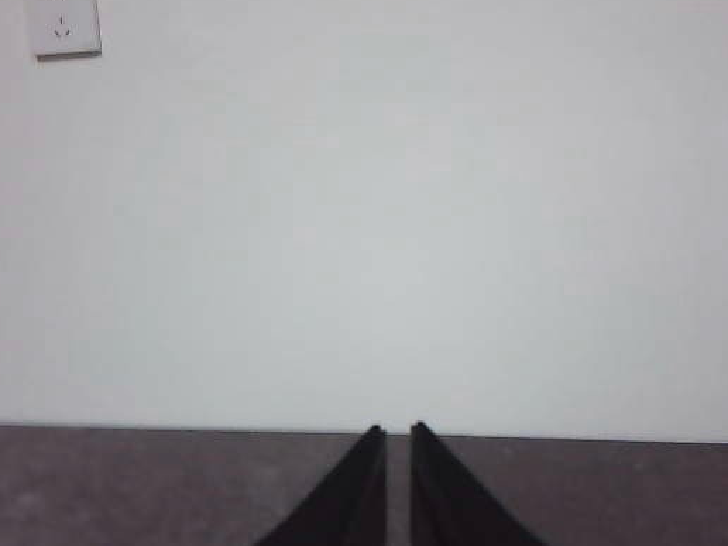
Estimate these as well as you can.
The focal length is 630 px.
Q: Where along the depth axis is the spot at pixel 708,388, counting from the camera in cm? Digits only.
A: 68.5
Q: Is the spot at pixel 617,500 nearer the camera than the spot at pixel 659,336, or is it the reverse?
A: spot at pixel 617,500
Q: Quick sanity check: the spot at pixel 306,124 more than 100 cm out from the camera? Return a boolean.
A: false
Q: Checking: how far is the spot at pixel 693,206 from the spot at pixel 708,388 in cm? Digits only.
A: 20.2
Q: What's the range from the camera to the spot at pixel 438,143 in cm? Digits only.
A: 71.3
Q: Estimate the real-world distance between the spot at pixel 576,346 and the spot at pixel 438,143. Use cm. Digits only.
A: 27.8
